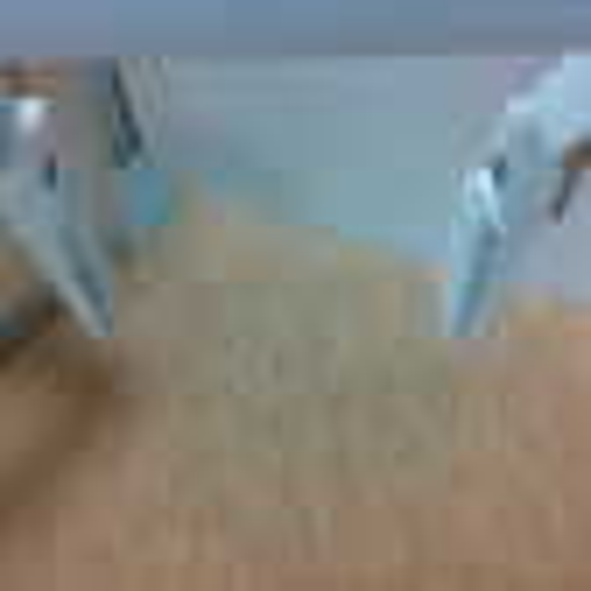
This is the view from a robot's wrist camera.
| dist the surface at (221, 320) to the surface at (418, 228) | 12.6cm |
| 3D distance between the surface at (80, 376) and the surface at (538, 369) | 24.2cm |
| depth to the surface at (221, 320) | 42.6cm |
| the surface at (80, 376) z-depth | 40.8cm |
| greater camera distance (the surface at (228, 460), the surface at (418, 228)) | the surface at (418, 228) |
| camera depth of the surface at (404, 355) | 38.8cm |
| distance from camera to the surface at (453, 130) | 37.7cm |
